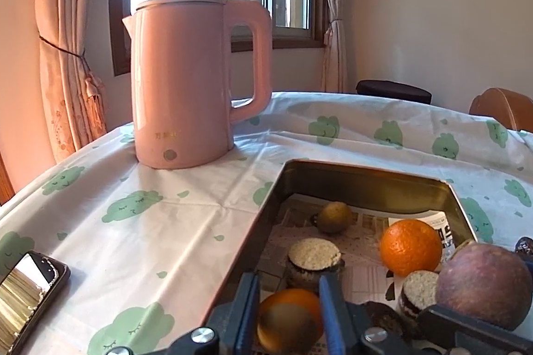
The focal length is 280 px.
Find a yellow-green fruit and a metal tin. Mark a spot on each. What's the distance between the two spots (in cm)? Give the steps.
Yellow-green fruit: pixel (335, 217), depth ≈ 21.9 cm
Metal tin: pixel (357, 177), depth ≈ 24.4 cm
Difference in the image plane ≈ 4.3 cm
Depth difference = 24.4 − 21.9 = 2.5 cm
Straight-line distance = √(difference in the image plane² + depth difference²) = √(4.3² + 2.5²) = 5.0 cm
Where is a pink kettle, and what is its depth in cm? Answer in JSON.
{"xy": [200, 80], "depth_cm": 29.8}
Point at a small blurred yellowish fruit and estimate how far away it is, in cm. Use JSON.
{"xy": [286, 327], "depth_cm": 13.2}
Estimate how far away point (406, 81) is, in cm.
220.1
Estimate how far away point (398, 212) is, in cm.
25.5
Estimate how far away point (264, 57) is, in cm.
32.2
